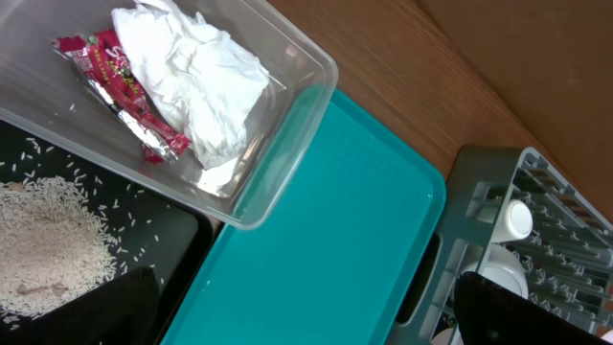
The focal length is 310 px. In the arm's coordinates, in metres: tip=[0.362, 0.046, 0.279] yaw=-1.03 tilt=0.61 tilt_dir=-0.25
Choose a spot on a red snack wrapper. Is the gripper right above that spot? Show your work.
Red snack wrapper: pixel (94, 51)
Where the gripper would land: (200, 199)
Offset right in the picture ~ -0.088 m
Offset up in the picture ~ 0.132 m
Picture right, in the arm's axes = (cos(yaw), sin(yaw)) = (cos(-1.03), sin(-1.03)) = (0.515, -0.857)
Picture up, in the arm's axes = (-sin(yaw), cos(yaw)) = (0.857, 0.515)
Move = offset right * picture right + offset up * picture up = -0.088 * (0.515, -0.857) + 0.132 * (0.857, 0.515) = (0.068, 0.143) m
Target = tip + move = (0.362, 0.046) + (0.068, 0.143) = (0.430, 0.189) m
Distance to move = sqrt(0.068**2 + 0.143**2) = 0.158 m
Lined up (within 0.02 m)? 0.158 >= 0.02, so no
